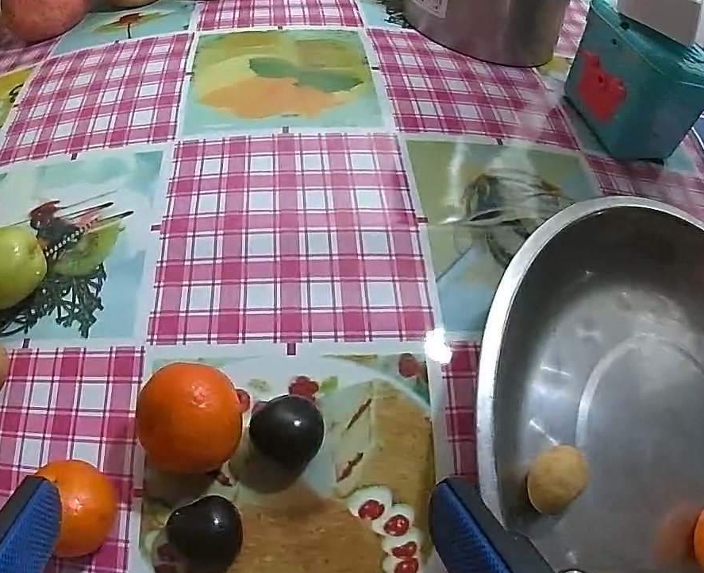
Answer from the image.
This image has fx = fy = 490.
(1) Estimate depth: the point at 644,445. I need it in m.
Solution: Somewhere near 0.188 m.
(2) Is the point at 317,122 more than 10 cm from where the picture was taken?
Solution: Yes.
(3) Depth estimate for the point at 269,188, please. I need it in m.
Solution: 0.235 m, roughly.
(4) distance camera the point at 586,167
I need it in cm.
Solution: 27.0 cm.
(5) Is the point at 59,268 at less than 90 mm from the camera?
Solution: No.
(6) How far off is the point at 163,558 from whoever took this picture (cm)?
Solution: Somewhere near 14.7 cm.
